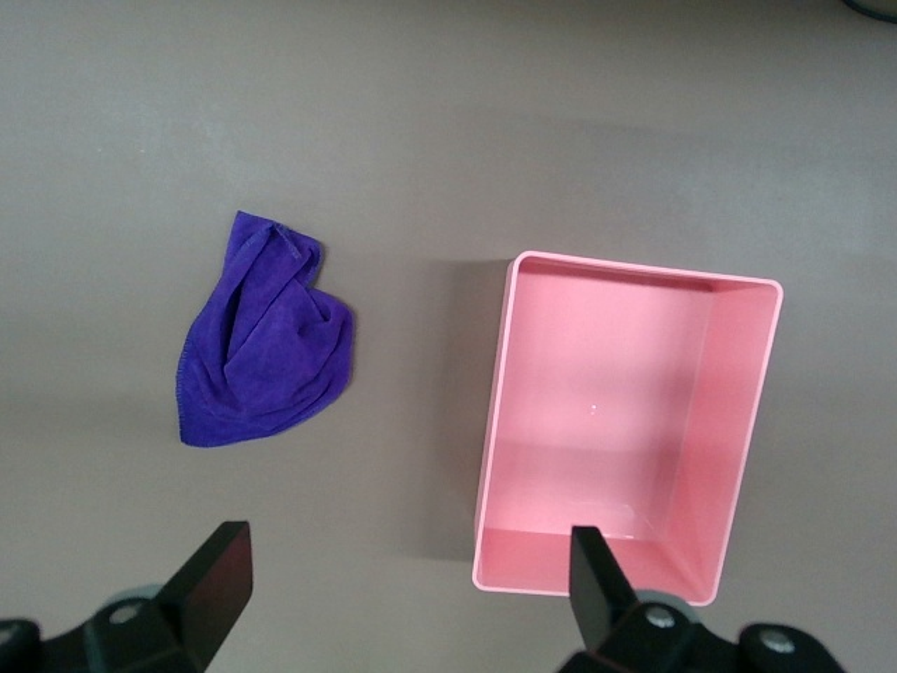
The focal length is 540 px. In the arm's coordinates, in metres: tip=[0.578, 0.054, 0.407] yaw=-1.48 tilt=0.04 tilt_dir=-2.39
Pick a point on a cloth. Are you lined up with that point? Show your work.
Cloth: at (266, 358)
Where the gripper would land: (427, 337)
Gap right in the image ~ -0.161 m
Gap up in the image ~ -0.013 m
Image right, in the arm's axes = (cos(yaw), sin(yaw)) = (cos(-1.48), sin(-1.48)) = (0.091, -0.996)
Image up, in the arm's axes = (-sin(yaw), cos(yaw)) = (0.996, 0.091)
Move = gap right * image right + gap up * image up = -0.161 * (0.091, -0.996) + (-0.013) * (0.996, 0.091) = (-0.028, 0.159) m
Goal = tip + move = (0.578, 0.054) + (-0.028, 0.159) = (0.550, 0.213) m
Length of the move = sqrt((-0.028)**2 + 0.159**2) = 0.161 m
Lined up (within 0.02 m)? 0.161 >= 0.02, so no
